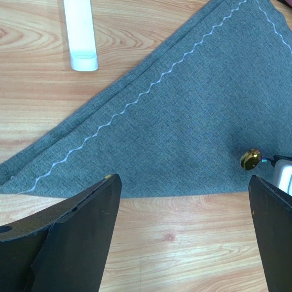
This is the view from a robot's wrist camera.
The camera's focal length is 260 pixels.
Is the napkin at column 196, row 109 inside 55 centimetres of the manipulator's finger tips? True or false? true
